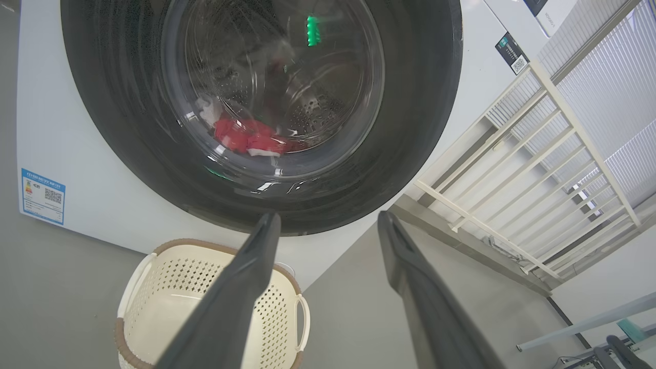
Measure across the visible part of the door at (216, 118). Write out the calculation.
True size: about 48.5 cm
Opposite edges: (91, 118), (448, 118)
Apparent size = 448 - 91 = 357 px
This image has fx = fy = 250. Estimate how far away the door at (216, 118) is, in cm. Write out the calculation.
Depth = focal length * true size / apparent size = 250 * 48.5 / 357 = 34.0 cm
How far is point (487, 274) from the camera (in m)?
1.808
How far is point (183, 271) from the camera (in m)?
0.505
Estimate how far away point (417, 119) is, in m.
0.353
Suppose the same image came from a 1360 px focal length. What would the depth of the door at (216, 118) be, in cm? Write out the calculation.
Depth = focal length * true size / apparent size = 1360 * 48.5 / 357 = 184.8 cm
